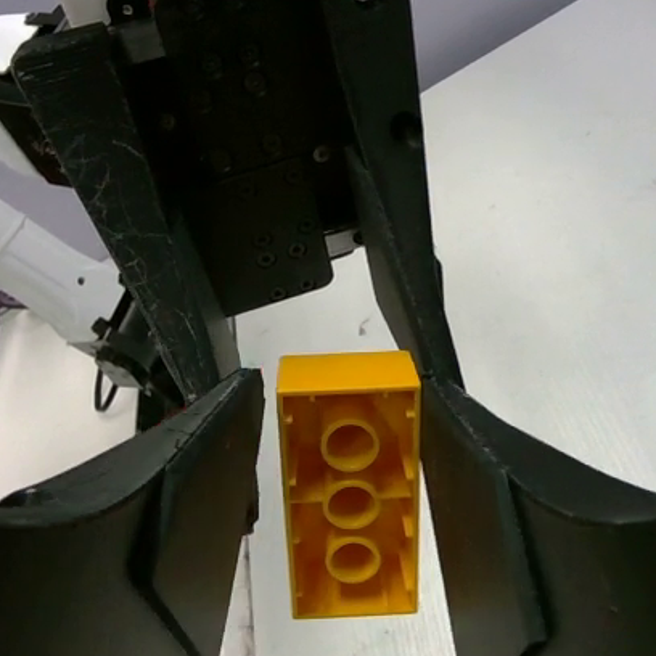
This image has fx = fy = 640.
Could you estimate how far the yellow-orange lego brick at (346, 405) is from the camera? Measure in millimetres. Answer in JSON. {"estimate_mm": 142}
